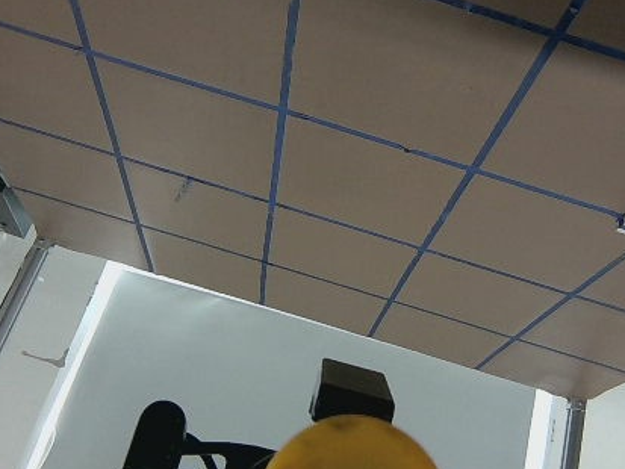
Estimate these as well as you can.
From this vantage point, how far off is the spot at (373, 422) in m? Return JSON. Answer: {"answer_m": 0.158}
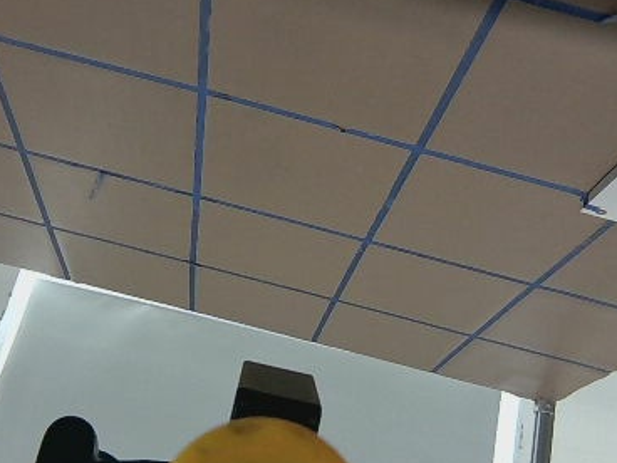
From this vantage point, how far off is the spot at (559, 89) in m? Return JSON. Answer: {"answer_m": 0.719}
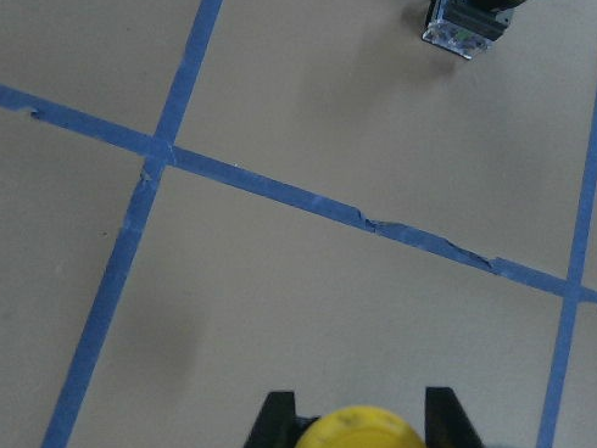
From this vantage point, how far off is the spot at (396, 100) in m? Return JSON. Answer: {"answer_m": 0.305}
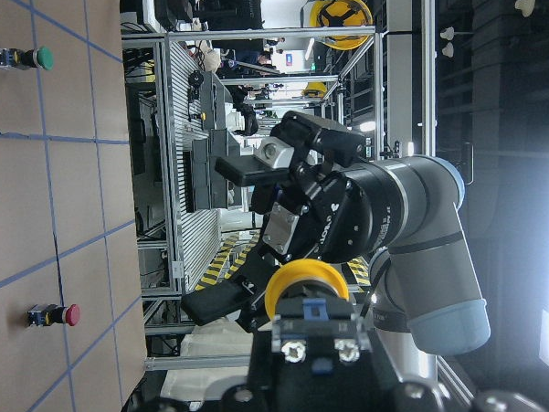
From this vantage point, how far off is the spot at (113, 21) in m? Return JSON. Answer: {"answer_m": 1.206}
